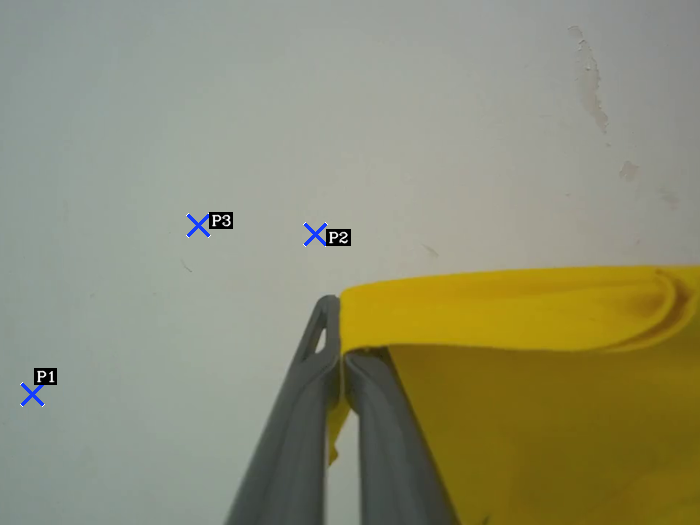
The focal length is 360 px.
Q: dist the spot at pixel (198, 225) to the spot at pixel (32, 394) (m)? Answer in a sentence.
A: The distance of the spot at pixel (198, 225) from the spot at pixel (32, 394) is about 0.230 meters.
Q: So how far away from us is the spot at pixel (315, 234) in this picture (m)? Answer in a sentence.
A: The spot at pixel (315, 234) has a depth from the camera of 0.287 meters.
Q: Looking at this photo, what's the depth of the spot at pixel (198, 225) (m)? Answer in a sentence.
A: The distance between the lens and the spot at pixel (198, 225) is 0.288 meters.
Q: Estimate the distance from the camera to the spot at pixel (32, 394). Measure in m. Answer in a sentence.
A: The camera sees the spot at pixel (32, 394) at a depth of 0.315 meters.
